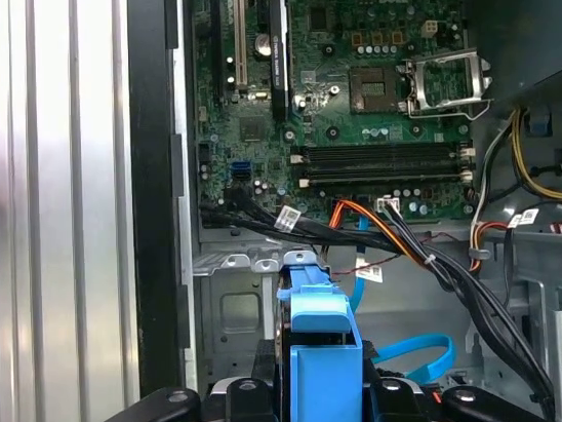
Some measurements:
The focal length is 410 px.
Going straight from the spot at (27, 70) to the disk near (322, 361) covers 39.8 cm.
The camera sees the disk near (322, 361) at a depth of 11.8 cm.
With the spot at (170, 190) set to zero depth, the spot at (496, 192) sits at 16.8 cm.
